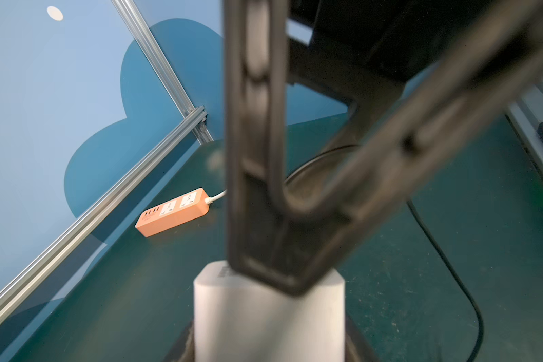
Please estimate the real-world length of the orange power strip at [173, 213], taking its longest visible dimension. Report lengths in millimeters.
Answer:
approximately 151 mm
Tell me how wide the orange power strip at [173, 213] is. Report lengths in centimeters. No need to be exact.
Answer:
approximately 5 cm
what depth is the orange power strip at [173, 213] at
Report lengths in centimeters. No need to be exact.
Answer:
approximately 43 cm
